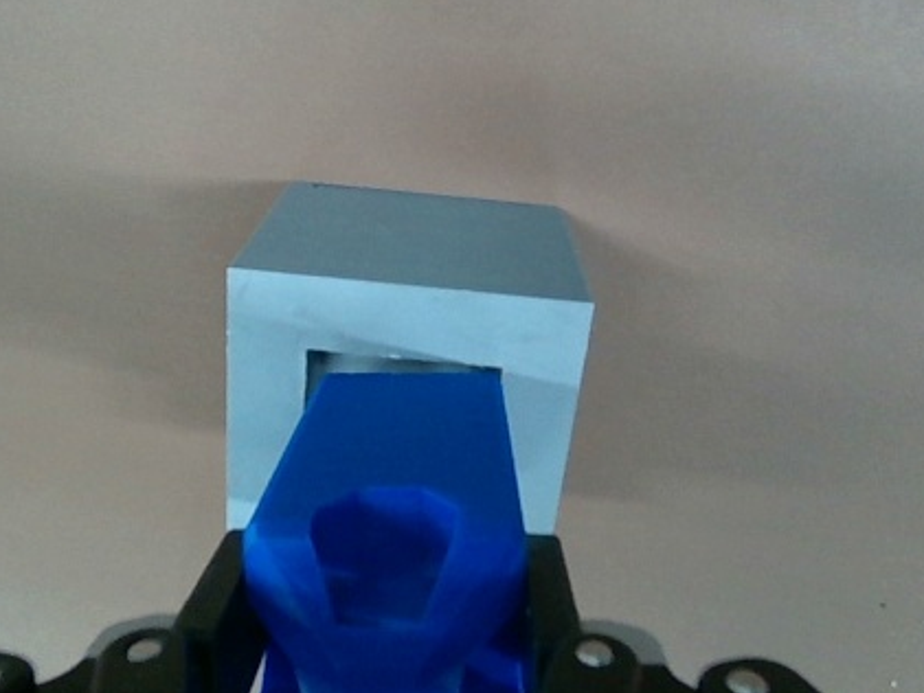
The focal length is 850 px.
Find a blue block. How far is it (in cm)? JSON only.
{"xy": [387, 531], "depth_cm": 15.4}
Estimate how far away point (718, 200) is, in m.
0.279
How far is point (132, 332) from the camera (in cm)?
29.5
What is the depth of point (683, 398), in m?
0.306
